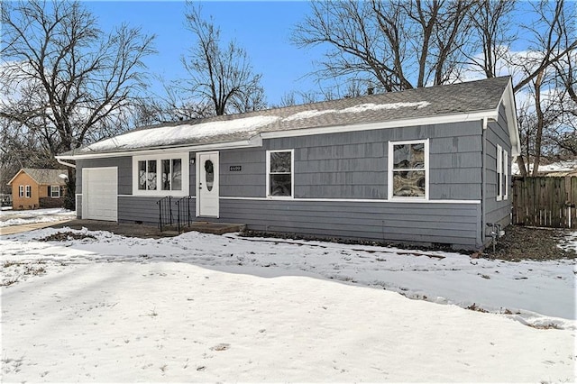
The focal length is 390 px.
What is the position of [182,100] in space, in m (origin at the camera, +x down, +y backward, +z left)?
(-6.36, -26.83, 7.36)

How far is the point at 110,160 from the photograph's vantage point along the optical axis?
13.7m

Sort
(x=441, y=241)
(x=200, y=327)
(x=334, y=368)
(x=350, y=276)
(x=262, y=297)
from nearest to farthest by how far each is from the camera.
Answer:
1. (x=334, y=368)
2. (x=200, y=327)
3. (x=262, y=297)
4. (x=350, y=276)
5. (x=441, y=241)

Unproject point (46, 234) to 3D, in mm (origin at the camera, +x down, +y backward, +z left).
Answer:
(1122, -10117, 6342)

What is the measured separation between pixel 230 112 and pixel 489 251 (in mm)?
22082

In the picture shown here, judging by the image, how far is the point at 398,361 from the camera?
2.89 metres

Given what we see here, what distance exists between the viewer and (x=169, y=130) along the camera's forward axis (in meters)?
14.4

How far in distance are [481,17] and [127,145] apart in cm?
1755

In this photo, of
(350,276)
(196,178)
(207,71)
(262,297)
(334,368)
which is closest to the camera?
(334,368)

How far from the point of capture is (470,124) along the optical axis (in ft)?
24.7

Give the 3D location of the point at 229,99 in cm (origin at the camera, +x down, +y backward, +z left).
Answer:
(-635, -2655, 406)

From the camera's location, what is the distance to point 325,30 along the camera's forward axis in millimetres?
21094

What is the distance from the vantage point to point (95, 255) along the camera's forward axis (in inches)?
284

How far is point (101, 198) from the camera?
14.3 meters

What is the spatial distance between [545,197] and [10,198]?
5312 cm

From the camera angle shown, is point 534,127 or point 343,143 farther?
point 534,127

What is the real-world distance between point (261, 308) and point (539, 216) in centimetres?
1203

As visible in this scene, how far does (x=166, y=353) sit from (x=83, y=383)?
60 centimetres

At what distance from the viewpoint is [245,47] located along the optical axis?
85.7ft

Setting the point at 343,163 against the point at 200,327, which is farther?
the point at 343,163

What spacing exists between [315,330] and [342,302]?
0.94m

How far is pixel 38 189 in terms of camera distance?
37.4 metres

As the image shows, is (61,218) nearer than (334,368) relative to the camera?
No
